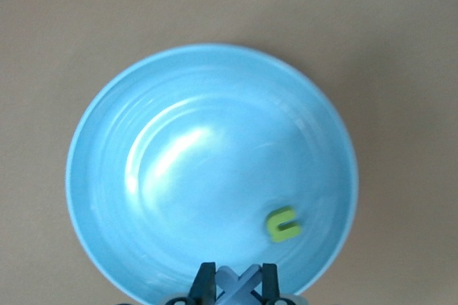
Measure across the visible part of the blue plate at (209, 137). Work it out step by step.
Actual size ≈ 19.5 cm
Edge pixels: (66, 186), (354, 159)
Apparent size = √((354 - 66)² + (186 - 159)²) = 289 px
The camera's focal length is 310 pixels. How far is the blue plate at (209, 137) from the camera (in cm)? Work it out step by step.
Distance = focal length · actual size / apparent size = 310 · 19.5 / 289 = 20.9 cm
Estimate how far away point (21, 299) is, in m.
0.253
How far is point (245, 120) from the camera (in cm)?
22.4
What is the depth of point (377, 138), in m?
0.237
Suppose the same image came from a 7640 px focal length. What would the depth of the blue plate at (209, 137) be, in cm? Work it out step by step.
Distance = focal length · actual size / apparent size = 7640 · 19.5 / 289 = 515.5 cm
